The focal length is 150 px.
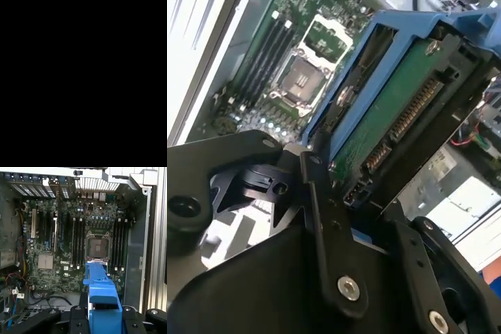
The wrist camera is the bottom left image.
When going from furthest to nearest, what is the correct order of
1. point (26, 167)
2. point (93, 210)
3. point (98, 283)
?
point (93, 210) → point (26, 167) → point (98, 283)

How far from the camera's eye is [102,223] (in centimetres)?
47.5

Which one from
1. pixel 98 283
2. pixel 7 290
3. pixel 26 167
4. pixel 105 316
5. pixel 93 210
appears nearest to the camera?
pixel 105 316

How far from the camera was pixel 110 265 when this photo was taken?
1.575ft

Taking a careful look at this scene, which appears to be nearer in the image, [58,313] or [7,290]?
[58,313]

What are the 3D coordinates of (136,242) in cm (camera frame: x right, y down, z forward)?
(14.2, -2.2, 40.3)

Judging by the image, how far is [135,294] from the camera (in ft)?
1.22

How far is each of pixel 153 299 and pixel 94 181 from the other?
1.388 feet

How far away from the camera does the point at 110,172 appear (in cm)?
49.7

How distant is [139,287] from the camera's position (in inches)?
13.85

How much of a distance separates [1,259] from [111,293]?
33.7 centimetres

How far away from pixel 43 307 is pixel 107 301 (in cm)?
43.3

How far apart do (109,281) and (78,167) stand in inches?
17.94

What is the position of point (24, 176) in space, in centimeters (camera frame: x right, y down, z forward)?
(-12.7, -16.0, 33.2)

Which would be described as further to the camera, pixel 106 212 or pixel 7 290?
pixel 106 212

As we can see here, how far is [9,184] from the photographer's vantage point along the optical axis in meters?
0.36

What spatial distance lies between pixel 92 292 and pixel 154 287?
1.548ft

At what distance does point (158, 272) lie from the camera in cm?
51.3

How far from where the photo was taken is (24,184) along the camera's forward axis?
0.36m

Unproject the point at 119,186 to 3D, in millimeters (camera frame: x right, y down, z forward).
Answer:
(86, -154, 366)

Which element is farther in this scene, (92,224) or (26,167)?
(92,224)

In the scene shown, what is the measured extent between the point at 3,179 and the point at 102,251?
318 mm

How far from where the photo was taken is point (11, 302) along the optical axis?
41.7 cm
